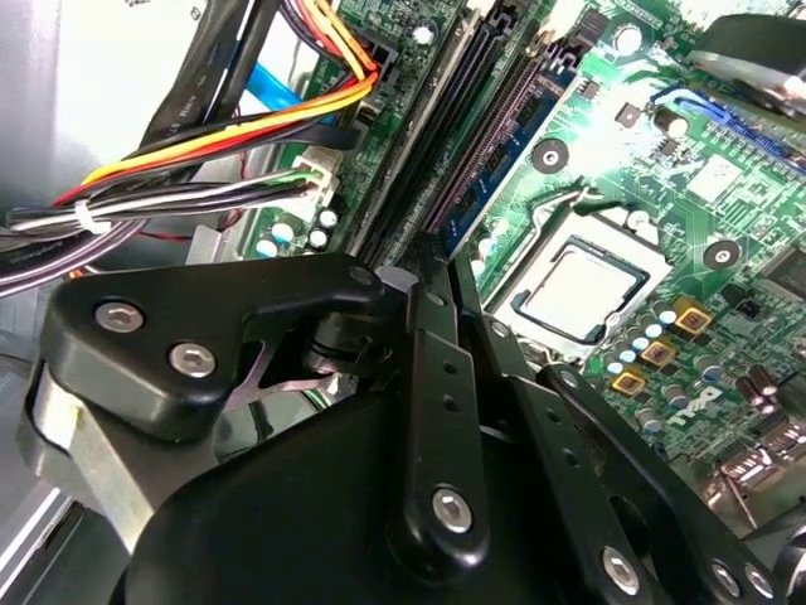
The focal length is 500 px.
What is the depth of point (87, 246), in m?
0.14
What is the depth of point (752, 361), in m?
0.20
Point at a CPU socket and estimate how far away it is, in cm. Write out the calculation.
Position in the image: (586, 271)
Edge pixels: (535, 341), (624, 225)
Apparent size = sqrt((624 - 535)^2 + (341 - 225)^2) = 146 px
Physical size ≈ 5.5 cm
Depth = focal length * physical size / apparent size = 500 * 5.5 / 146 = 18.8 cm
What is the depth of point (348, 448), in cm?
7.7
